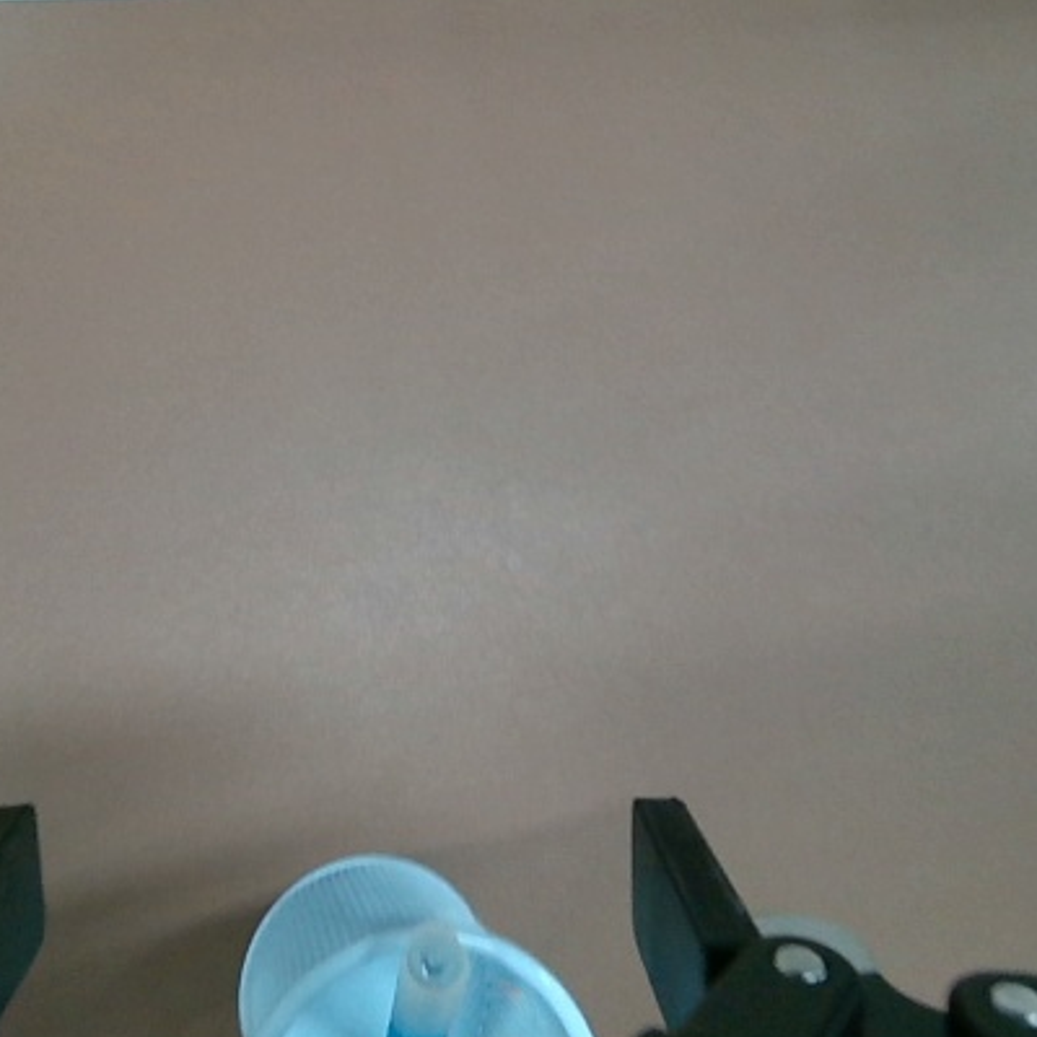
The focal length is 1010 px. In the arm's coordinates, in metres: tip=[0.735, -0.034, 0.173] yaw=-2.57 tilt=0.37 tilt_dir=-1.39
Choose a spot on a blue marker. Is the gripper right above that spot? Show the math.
Blue marker: at (416, 1007)
Spot straight below the gripper: (288, 749)
Error right in the image ≈ 0.026 m
Error up in the image ≈ -0.054 m
Image right, in the arm's axes = (cos(yaw), sin(yaw)) = (cos(-2.57), sin(-2.57)) = (-0.841, -0.541)
Image up, in the arm's axes = (-sin(yaw), cos(yaw)) = (0.541, -0.841)
Move = error right × image right + error up × image up = 0.026 × (-0.841, -0.541) + (-0.054) × (0.541, -0.841) = (-0.051, 0.031) m
Target = tip + move = (0.735, -0.034) + (-0.051, 0.031) = (0.684, -0.003) m
Distance to move = √((-0.051)² + 0.031²) = 0.060 m
Lined up (within 0.02 m)? 0.060 ≥ 0.02, so no
